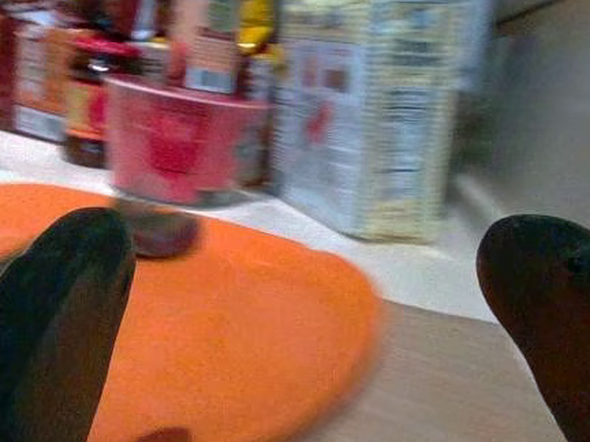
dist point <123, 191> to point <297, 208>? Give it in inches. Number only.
5.5
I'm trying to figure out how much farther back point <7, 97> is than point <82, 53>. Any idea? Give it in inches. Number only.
2.9
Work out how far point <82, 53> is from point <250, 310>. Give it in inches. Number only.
12.2
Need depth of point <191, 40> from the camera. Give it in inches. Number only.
14.5
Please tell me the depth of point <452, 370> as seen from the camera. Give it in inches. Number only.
9.5
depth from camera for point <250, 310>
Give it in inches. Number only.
9.7
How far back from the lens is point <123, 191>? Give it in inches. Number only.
16.0
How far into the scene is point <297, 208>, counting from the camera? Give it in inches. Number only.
18.1
